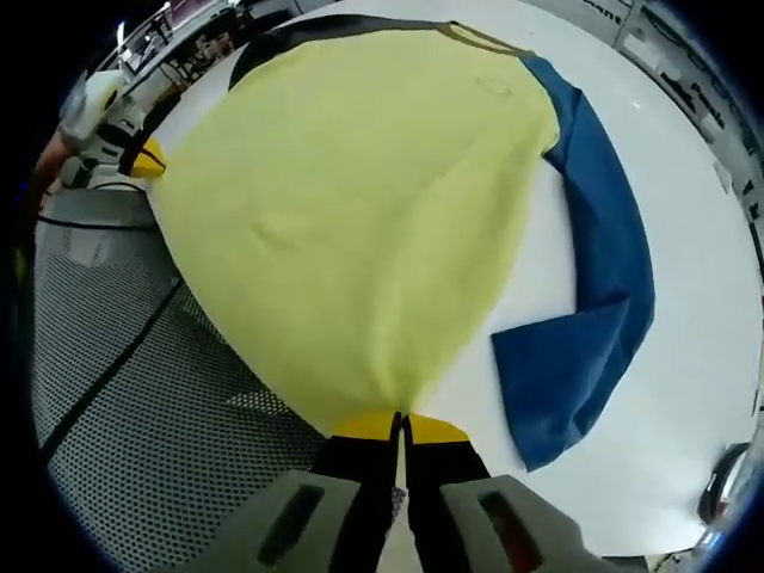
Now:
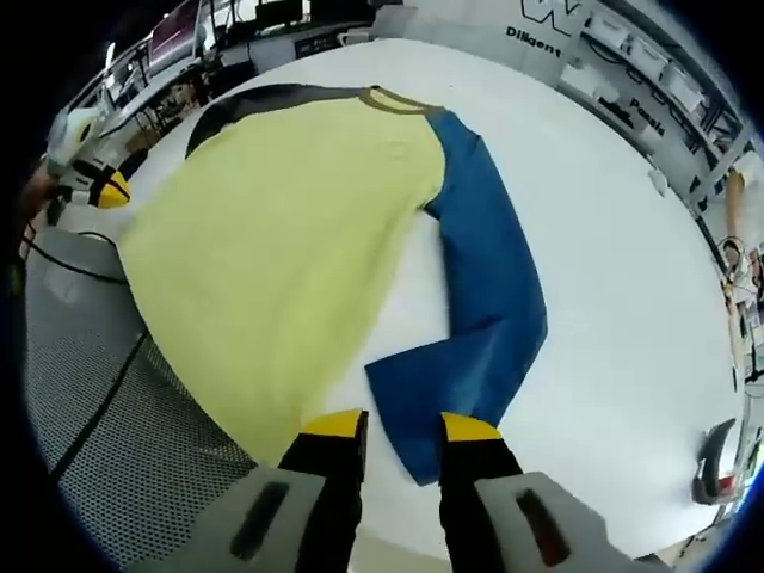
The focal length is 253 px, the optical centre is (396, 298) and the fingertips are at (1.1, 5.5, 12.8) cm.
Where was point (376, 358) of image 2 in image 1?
[504, 328]
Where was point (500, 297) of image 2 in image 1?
[622, 271]
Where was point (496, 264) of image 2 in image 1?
[619, 232]
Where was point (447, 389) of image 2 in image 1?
[582, 368]
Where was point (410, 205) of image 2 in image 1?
[533, 148]
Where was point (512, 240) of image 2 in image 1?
[628, 208]
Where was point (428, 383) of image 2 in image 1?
[564, 359]
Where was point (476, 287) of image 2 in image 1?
[606, 255]
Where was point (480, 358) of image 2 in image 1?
[612, 337]
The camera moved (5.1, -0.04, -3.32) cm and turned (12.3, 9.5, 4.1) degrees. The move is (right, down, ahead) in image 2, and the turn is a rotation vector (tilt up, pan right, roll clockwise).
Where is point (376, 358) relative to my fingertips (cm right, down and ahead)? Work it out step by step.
Same point in image 1: (504, 328)
Lens distortion: too large to triangulate
Depth: about 15.6 cm
Right of the camera = (x - centre x) * depth / focal length = (376 - 396) * 15.6 / 253 = -1.2 cm
Down from the camera = (y - centre y) * depth / focal length = (358 - 298) * 15.6 / 253 = 3.7 cm
Offset = (right, down, depth) - fingertips = (-1.2, 3.7, 15.6) - (1.1, 5.5, 12.8) = (-2.3, -1.8, 2.8) cm
If I closed now, would that point be between the fingertips? no
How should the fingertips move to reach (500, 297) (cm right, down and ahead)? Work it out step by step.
Same point in image 1: (622, 271)
Lens distortion: too large to triangulate
Depth: about 16.7 cm
Right of the camera: about 7.3 cm
Down from the camera: about 0.0 cm
Offset = (right, down, depth) - fingertips = (7.3, 0.0, 16.7) - (1.1, 5.5, 12.8) = (6.2, -5.5, 3.9) cm
If I closed now, would that point be between the fingertips? no
